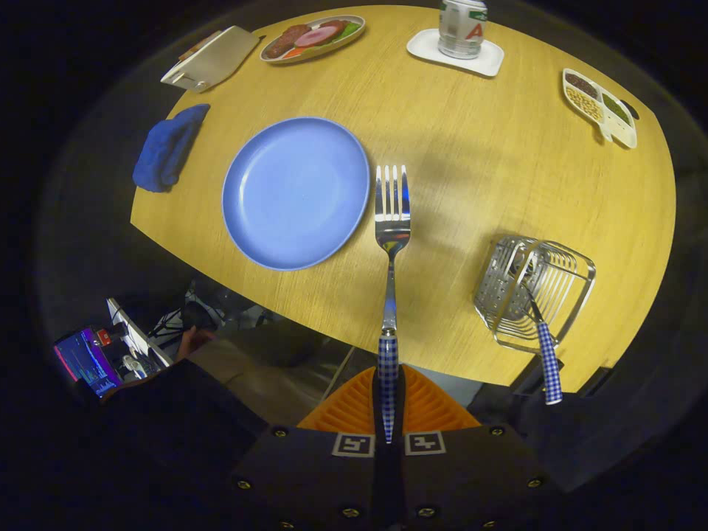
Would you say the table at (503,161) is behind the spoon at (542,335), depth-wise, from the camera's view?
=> yes
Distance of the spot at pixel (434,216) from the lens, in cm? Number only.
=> 25.1
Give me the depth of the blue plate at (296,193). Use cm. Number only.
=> 28.1
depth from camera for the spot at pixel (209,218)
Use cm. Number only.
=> 33.5
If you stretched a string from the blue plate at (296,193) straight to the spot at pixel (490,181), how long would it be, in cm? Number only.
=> 22.9
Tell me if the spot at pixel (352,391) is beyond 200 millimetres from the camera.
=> no
